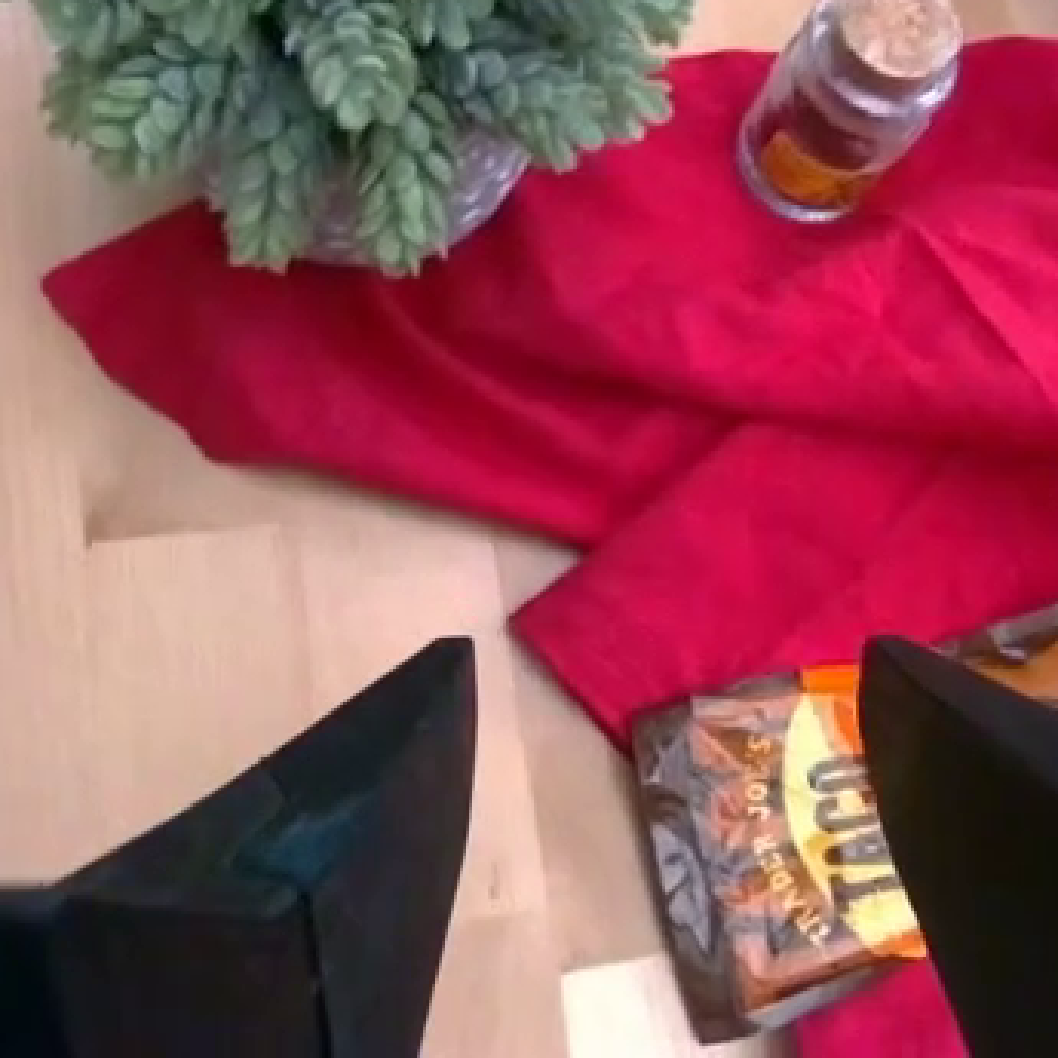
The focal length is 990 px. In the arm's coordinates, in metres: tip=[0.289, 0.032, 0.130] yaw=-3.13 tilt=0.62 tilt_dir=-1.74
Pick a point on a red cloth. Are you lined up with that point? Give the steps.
Red cloth: pixel (973, 403)
Spot straight below the gripper: (551, 725)
Error right in the image ~ 0.094 m
Error up in the image ~ 0.072 m
Image right, in the arm's axes = (cos(yaw), sin(yaw)) = (cos(-3.13), sin(-3.13)) = (-1.000, -0.012)
Image up, in the arm's axes = (-sin(yaw), cos(yaw)) = (0.012, -1.000)
Move = error right * image right + error up * image up = 0.094 * (-1.000, -0.012) + 0.072 * (0.012, -1.000) = (-0.093, -0.073) m
Target = tip + move = (0.289, 0.032) + (-0.093, -0.073) = (0.196, -0.041) m
Distance to move = sqrt((-0.093)**2 + (-0.073)**2) = 0.118 m
Lined up (within 0.02 m)? 0.118 >= 0.02, so no
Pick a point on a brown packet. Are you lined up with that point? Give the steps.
Brown packet: pixel (789, 918)
Spot straight below the gripper: (551, 725)
Error right in the image ~ 0.055 m
Error up in the image ~ -0.044 m
Image right, in the arm's axes = (cos(yaw), sin(yaw)) = (cos(-3.13), sin(-3.13)) = (-1.000, -0.012)
Image up, in the arm's axes = (-sin(yaw), cos(yaw)) = (0.012, -1.000)
Move = error right * image right + error up * image up = 0.055 * (-1.000, -0.012) + (-0.044) * (0.012, -1.000) = (-0.056, 0.043) m
Target = tip + move = (0.289, 0.032) + (-0.056, 0.043) = (0.233, 0.075) m
Distance to move = sqrt((-0.056)**2 + 0.043**2) = 0.071 m
Lined up (within 0.02 m)? 0.071 >= 0.02, so no
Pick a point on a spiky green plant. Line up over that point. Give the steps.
Spiky green plant: pixel (308, 65)
Spot straight below the gripper: (551, 725)
Error right in the image ~ -0.050 m
Error up in the image ~ 0.097 m
Image right, in the arm's axes = (cos(yaw), sin(yaw)) = (cos(-3.13), sin(-3.13)) = (-1.000, -0.012)
Image up, in the arm's axes = (-sin(yaw), cos(yaw)) = (0.012, -1.000)
Move = error right * image right + error up * image up = -0.050 * (-1.000, -0.012) + 0.097 * (0.012, -1.000) = (0.051, -0.096) m
Target = tip + move = (0.289, 0.032) + (0.051, -0.096) = (0.340, -0.064) m
Distance to move = sqrt(0.051**2 + (-0.096)**2) = 0.109 m
Lined up before moving (within 0.02 m)? 0.109 >= 0.02, so no
